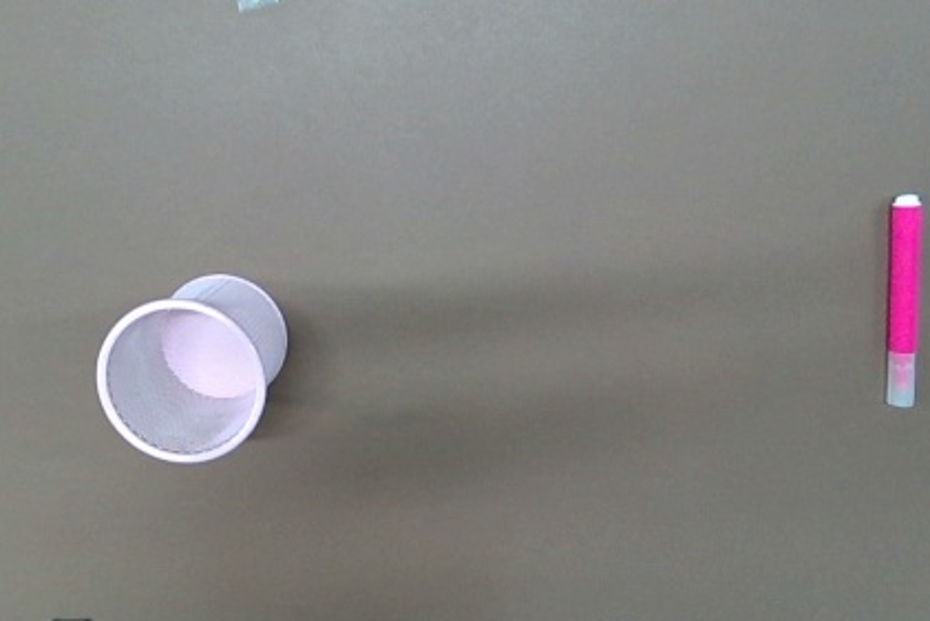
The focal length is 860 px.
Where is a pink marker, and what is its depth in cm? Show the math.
Position in the image: (906, 219)
Edges: (901, 405), (907, 195)
Apparent size = √((907 − 901)² + (405 − 195)²) = 210 px
Physical size ≈ 13.3 cm
Distance = focal length × physical size ÷ apparent size = 860 × 13.3 ÷ 210 = 54.5 cm
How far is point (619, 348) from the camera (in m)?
0.542
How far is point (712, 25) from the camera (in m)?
0.494
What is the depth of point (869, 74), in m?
0.496
